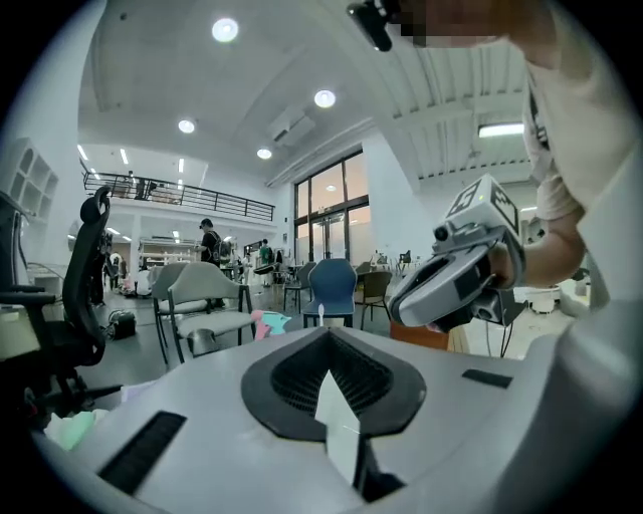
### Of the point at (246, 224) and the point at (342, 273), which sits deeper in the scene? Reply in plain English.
The point at (246, 224) sits farther back.

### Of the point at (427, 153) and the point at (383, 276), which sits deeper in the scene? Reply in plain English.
The point at (427, 153) sits farther back.

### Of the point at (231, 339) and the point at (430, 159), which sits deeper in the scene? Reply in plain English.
The point at (430, 159) sits farther back.

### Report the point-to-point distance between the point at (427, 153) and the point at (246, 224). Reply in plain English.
About 6.31 metres, straight-line.

